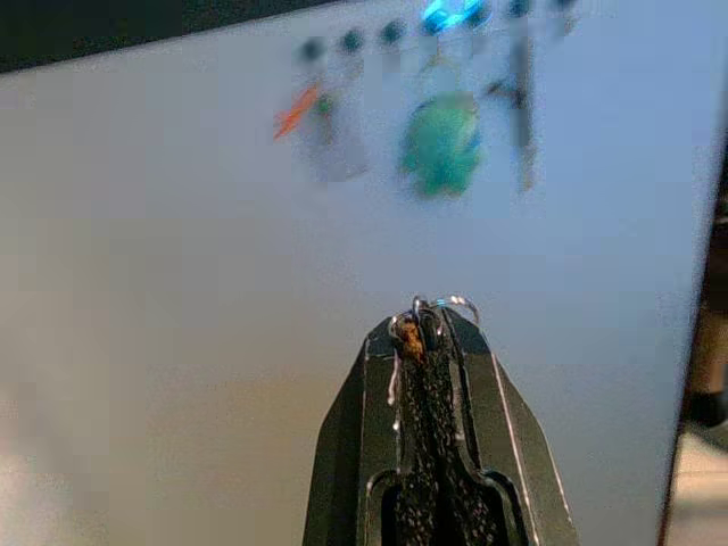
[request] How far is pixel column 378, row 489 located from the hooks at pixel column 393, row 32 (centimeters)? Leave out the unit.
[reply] 44.0
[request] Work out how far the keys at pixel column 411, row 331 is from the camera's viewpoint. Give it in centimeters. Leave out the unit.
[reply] 9.2
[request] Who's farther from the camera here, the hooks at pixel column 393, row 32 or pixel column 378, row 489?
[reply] hooks at pixel column 393, row 32
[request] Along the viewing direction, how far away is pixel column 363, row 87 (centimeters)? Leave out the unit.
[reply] 43.9
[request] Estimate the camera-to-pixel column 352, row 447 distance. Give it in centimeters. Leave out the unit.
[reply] 7.2
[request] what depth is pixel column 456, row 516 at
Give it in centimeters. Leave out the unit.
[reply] 6.4
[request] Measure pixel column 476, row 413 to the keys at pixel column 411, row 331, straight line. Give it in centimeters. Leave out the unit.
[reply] 2.3
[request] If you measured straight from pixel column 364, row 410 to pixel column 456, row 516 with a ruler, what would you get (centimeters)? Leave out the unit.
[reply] 2.1
